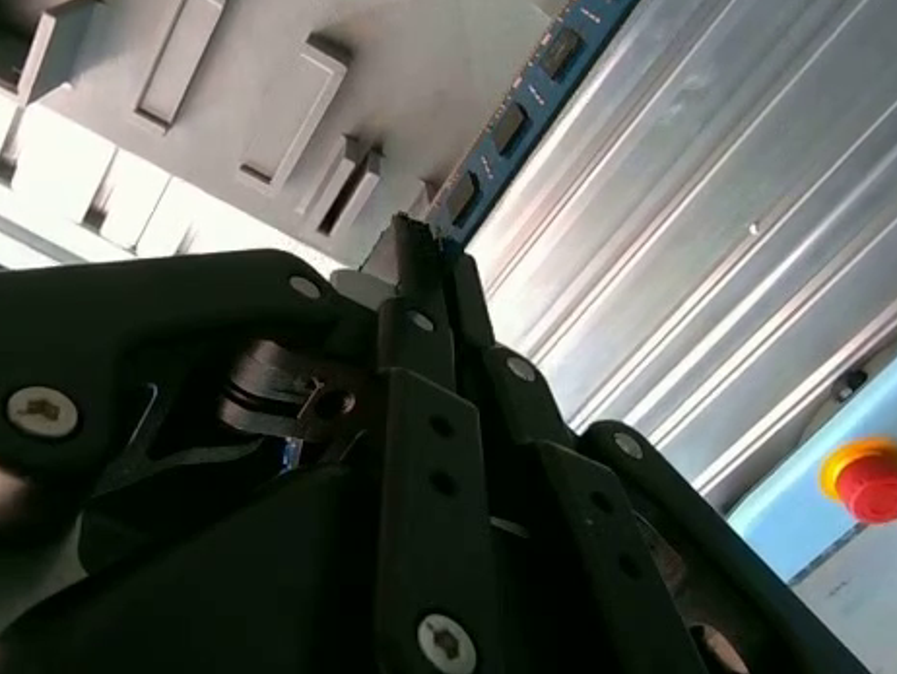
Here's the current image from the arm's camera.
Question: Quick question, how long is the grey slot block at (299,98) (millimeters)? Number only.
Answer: 57

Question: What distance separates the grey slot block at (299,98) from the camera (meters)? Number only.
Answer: 0.280

